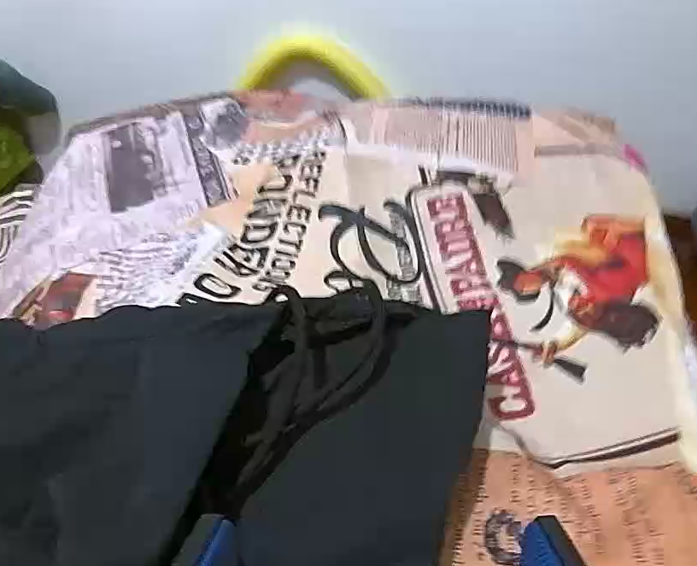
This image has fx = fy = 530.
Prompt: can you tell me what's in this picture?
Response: a black garment with a drawstring lies on a cloth printed with newspaper-style text and pictures, with a curved yellow object behind it and the tips of a gripper at the bottom edge.

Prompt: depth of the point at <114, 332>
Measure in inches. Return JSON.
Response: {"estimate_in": 13.9}

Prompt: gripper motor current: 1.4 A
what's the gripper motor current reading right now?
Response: the gripper motor current is 1.4 A.

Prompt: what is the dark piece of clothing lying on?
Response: a cloth with a newspaper-style print

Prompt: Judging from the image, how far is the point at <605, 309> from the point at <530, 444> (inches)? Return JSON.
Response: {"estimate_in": 6.4}

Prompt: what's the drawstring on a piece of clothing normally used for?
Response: tightening the waist

